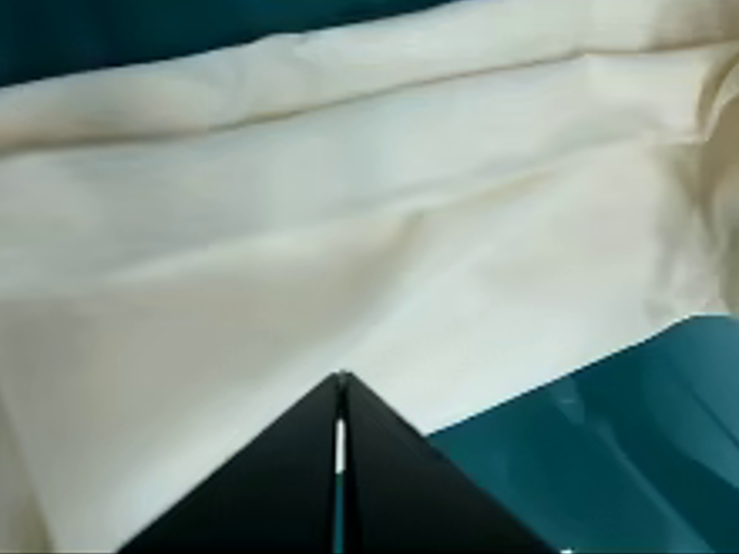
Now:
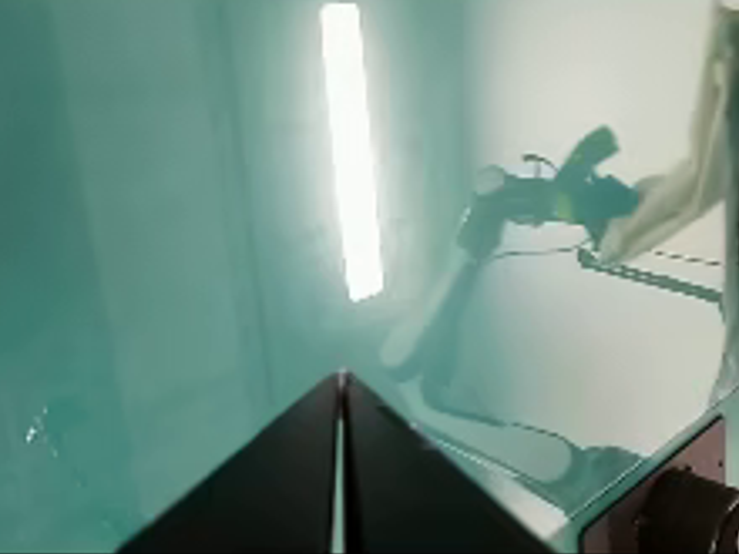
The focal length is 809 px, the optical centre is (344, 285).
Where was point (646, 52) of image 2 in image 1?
out of view
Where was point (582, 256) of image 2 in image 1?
out of view
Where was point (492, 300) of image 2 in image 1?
out of view
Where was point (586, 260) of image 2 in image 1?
out of view
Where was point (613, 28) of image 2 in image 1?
out of view
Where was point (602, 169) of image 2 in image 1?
out of view
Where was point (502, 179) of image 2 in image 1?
out of view
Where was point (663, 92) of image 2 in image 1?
out of view
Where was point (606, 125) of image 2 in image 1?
out of view
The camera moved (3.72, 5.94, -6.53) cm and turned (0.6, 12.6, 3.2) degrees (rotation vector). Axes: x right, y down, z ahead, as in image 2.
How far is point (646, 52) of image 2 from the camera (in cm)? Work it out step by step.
Same point in image 1: out of view, so can't triangulate
Estimated depth ~ 69.5 cm
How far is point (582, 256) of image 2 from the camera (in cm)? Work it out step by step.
Same point in image 1: out of view, so can't triangulate
Estimated depth ~ 66.2 cm
